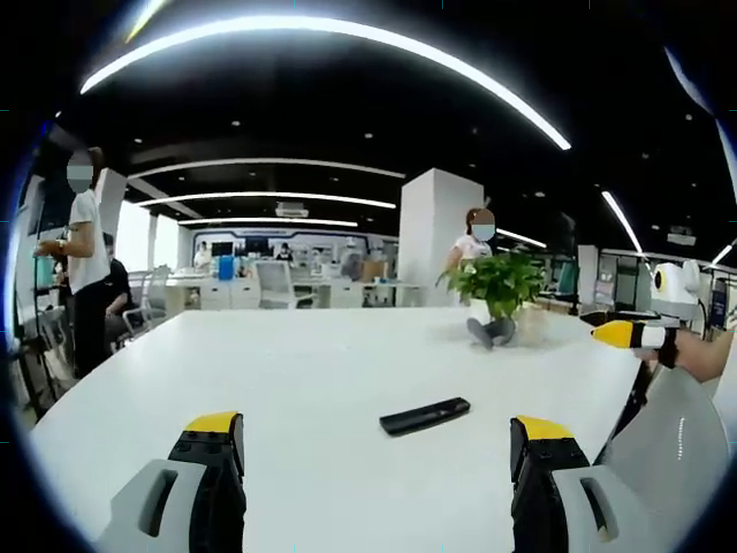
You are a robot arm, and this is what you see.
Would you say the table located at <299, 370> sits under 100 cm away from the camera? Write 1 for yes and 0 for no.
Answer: 1
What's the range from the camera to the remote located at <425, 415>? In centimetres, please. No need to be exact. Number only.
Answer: 33
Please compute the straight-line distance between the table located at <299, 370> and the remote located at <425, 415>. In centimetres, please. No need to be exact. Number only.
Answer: 29
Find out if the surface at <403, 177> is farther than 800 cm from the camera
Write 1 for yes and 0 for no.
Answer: 0
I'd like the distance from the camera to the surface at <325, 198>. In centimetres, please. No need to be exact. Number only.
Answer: 446
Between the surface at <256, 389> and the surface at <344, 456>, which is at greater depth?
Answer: surface at <256, 389>
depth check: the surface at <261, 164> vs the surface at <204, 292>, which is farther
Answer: surface at <261, 164>
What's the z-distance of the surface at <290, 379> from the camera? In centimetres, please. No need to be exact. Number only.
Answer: 44
